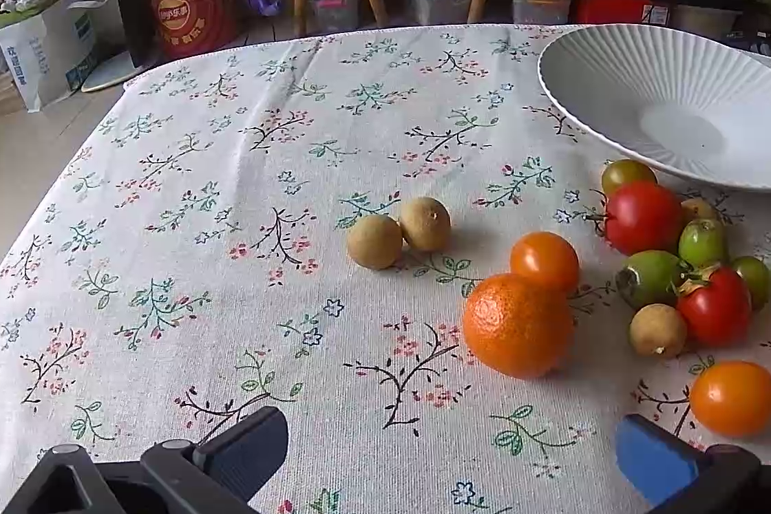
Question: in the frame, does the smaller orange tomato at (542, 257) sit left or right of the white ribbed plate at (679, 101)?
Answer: left

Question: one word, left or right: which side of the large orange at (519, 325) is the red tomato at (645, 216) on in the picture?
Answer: right

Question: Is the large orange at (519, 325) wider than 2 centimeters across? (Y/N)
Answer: Y

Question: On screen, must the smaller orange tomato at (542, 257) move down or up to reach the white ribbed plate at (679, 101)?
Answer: up

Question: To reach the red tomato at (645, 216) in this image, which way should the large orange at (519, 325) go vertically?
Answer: up

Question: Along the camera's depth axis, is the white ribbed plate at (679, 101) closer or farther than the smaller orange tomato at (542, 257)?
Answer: farther

